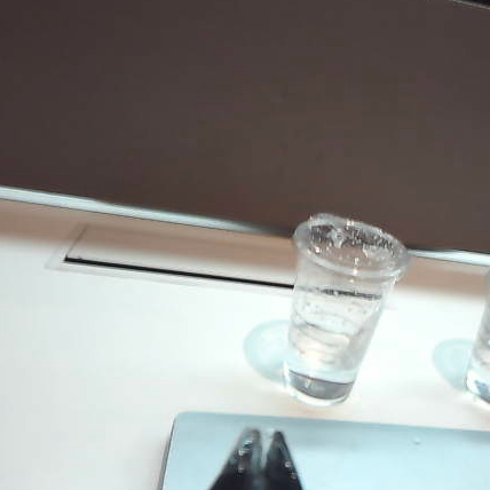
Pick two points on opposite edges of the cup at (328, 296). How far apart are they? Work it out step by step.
Physical size ≈ 16.4 cm
Opposite edges: (287, 388), (362, 223)
Size in pixels = √((362 − 287)² + (388 − 223)²) = 181 px
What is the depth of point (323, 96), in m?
0.648
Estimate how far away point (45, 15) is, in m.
0.577
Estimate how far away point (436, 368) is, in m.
0.541
